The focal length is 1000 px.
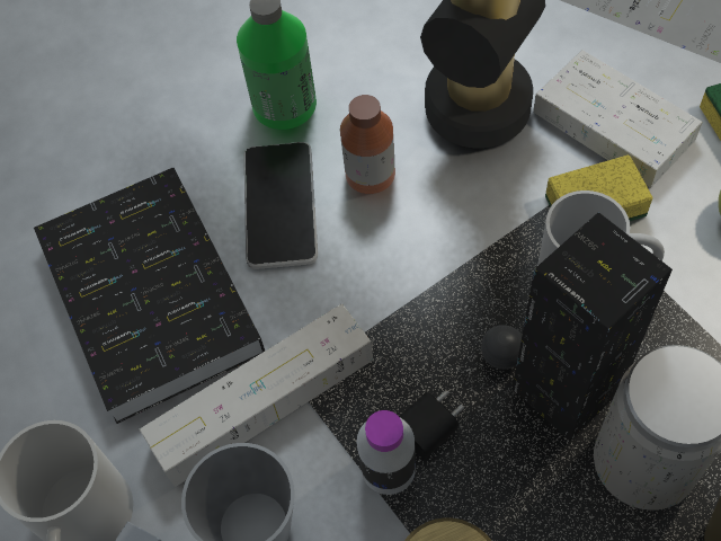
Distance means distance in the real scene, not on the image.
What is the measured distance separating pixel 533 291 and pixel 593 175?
0.907ft

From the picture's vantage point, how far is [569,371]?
0.776m

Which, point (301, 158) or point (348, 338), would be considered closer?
point (348, 338)

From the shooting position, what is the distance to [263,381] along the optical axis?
0.872 metres

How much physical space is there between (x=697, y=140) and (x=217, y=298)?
513mm

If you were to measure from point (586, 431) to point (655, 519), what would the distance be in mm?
92

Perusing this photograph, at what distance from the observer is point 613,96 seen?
102.0 cm

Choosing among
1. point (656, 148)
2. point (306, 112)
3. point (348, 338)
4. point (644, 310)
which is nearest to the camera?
point (644, 310)

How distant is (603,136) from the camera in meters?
0.996

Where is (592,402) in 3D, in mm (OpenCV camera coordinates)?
(191, 109, 825)

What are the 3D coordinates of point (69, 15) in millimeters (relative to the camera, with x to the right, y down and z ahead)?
(-340, -298, 1166)

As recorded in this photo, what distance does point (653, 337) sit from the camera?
916 millimetres

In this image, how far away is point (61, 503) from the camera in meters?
0.868

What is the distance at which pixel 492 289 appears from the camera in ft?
3.119

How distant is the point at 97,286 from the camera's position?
0.943m

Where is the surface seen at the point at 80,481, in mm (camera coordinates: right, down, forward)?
(-246, 185, 877)

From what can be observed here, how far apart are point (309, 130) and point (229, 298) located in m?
0.229

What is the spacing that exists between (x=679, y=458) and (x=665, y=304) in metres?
0.238

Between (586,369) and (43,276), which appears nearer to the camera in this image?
(586,369)

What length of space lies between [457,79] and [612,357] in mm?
338

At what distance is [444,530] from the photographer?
80.4 centimetres

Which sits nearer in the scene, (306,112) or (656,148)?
(656,148)

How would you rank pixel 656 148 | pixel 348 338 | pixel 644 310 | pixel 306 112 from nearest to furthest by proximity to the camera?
pixel 644 310, pixel 348 338, pixel 656 148, pixel 306 112
